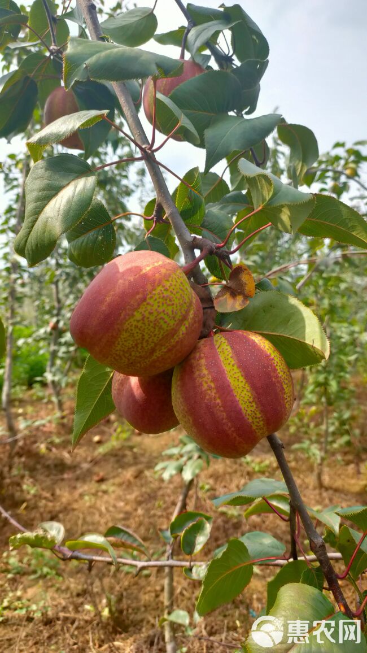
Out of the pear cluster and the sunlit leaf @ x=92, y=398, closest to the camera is the pear cluster.
